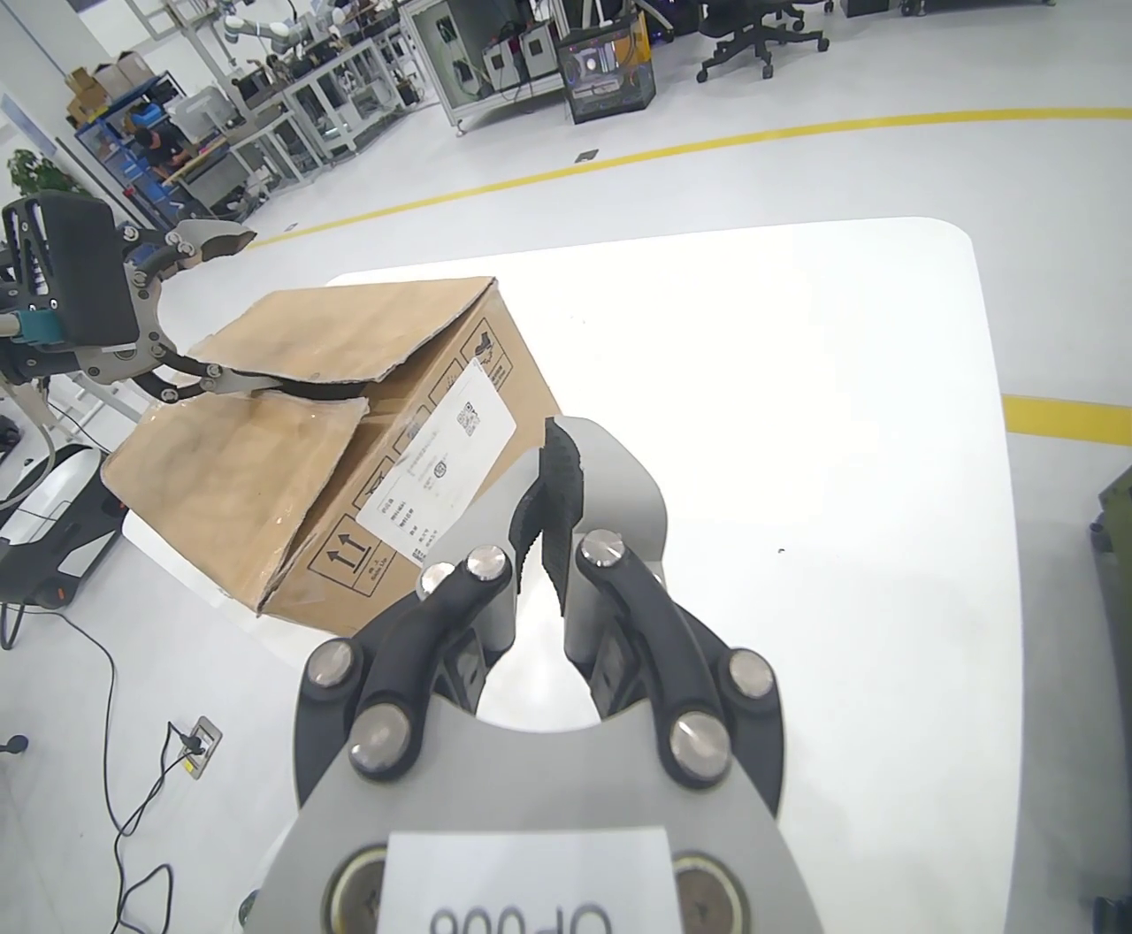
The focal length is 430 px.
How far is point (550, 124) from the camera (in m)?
2.678
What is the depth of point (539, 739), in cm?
6.0
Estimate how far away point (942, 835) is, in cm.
18.0
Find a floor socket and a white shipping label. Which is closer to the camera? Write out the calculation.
Floor socket: pixel (203, 735), depth ≈ 105.8 cm
White shipping label: pixel (432, 469), depth ≈ 27.5 cm
Depths: 27.5 < 105.8
Closer: white shipping label
